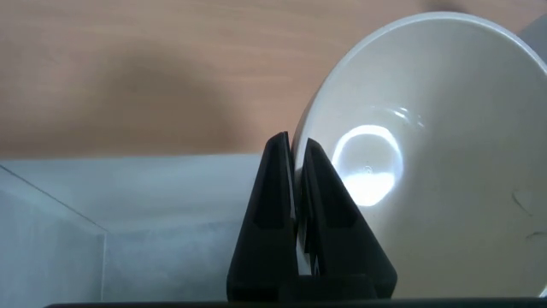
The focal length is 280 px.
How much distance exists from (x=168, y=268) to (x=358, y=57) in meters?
0.97

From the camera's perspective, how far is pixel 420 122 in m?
0.17

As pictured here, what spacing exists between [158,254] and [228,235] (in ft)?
0.79

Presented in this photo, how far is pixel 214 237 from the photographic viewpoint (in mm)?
994

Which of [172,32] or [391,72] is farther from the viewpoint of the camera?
[172,32]

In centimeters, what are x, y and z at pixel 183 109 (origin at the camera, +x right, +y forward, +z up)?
(-9.1, 28.3, 4.9)

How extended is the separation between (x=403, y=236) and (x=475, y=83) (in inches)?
3.73

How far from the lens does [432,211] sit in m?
0.17

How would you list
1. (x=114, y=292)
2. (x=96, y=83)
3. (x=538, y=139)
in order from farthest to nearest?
1. (x=114, y=292)
2. (x=96, y=83)
3. (x=538, y=139)

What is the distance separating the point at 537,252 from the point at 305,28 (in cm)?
36.7

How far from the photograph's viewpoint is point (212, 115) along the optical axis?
0.29 meters

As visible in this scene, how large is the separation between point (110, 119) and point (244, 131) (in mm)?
126

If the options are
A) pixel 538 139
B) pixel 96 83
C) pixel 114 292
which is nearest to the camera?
pixel 538 139

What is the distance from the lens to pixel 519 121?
0.15m

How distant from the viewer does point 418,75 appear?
14.9 cm

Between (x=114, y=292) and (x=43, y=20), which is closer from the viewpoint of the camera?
(x=43, y=20)

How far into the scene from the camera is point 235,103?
30.9cm

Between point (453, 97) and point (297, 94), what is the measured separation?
8.17 inches

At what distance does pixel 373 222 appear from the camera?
0.17m

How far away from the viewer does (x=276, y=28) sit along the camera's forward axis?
0.38m

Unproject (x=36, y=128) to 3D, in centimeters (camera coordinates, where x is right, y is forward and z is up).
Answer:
(-19.6, 22.9, 2.4)

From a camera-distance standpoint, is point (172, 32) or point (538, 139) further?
point (172, 32)

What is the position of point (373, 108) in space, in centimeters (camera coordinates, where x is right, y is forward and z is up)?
(5.8, 16.1, 2.9)
